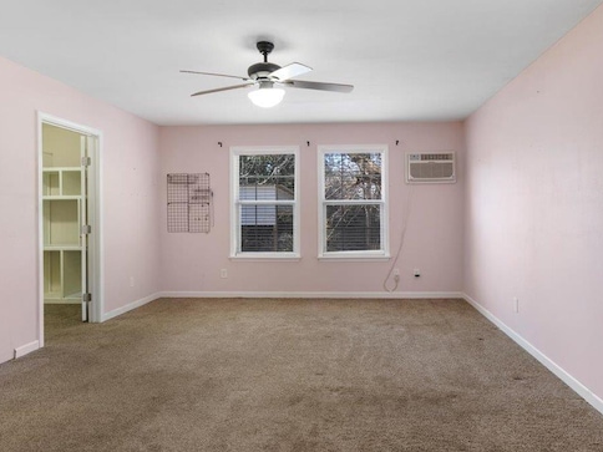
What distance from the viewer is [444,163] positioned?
522 cm

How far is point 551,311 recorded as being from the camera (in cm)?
281

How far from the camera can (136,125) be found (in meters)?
5.24

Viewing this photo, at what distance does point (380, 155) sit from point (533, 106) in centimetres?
248

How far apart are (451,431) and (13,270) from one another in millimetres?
3472

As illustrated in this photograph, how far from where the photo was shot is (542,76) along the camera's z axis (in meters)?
2.95

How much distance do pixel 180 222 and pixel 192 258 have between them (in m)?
0.53

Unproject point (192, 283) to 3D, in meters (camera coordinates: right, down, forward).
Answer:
(-1.50, 0.80, 5.75)

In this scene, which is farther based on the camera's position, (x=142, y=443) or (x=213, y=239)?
(x=213, y=239)

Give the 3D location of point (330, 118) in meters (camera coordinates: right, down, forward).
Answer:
(0.39, -1.39, 5.16)

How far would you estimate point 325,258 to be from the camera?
216 inches

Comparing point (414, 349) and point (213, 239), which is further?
point (213, 239)

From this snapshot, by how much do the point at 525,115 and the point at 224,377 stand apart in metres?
3.22

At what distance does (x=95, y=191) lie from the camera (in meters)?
4.57

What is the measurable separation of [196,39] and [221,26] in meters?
0.30

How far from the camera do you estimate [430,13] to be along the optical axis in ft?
7.97

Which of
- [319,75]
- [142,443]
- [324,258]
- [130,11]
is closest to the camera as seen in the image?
[142,443]

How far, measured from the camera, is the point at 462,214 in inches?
206

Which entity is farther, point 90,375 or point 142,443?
point 90,375

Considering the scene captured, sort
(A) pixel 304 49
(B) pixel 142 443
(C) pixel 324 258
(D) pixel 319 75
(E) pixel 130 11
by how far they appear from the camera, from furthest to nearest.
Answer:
(C) pixel 324 258 → (D) pixel 319 75 → (A) pixel 304 49 → (E) pixel 130 11 → (B) pixel 142 443

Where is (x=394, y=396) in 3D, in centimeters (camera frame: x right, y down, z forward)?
(59, 108, 249)

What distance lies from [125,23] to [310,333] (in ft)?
9.63

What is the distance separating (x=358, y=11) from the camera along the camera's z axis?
245cm
